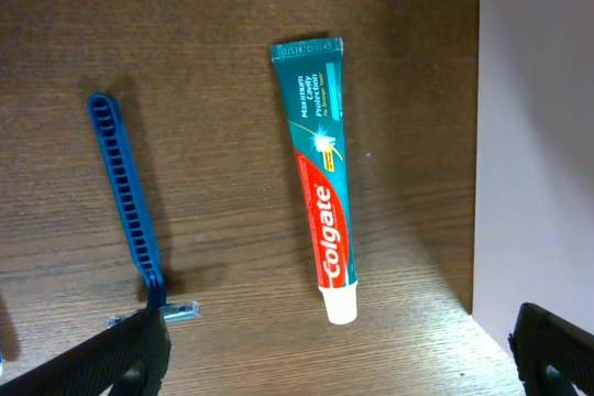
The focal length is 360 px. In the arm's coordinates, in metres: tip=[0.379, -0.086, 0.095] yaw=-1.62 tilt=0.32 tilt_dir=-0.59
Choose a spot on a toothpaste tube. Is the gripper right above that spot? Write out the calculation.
Toothpaste tube: at (305, 59)
Spot straight below the gripper: (314, 234)
Error right in the image ≈ -0.004 m
Error up in the image ≈ 0.085 m
Image right, in the arm's axes = (cos(yaw), sin(yaw)) = (cos(-1.62), sin(-1.62)) = (-0.049, -0.999)
Image up, in the arm's axes = (-sin(yaw), cos(yaw)) = (0.999, -0.049)
Move = error right × image right + error up × image up = -0.004 × (-0.049, -0.999) + 0.085 × (0.999, -0.049) = (0.085, 0.000) m
New position = tip + move = (0.379, -0.086) + (0.085, 0.000) = (0.464, -0.086) m
Length of the move = √(0.085² + 0.000²) = 0.085 m
Lined up (within 0.02 m)? 0.085 ≥ 0.02, so no
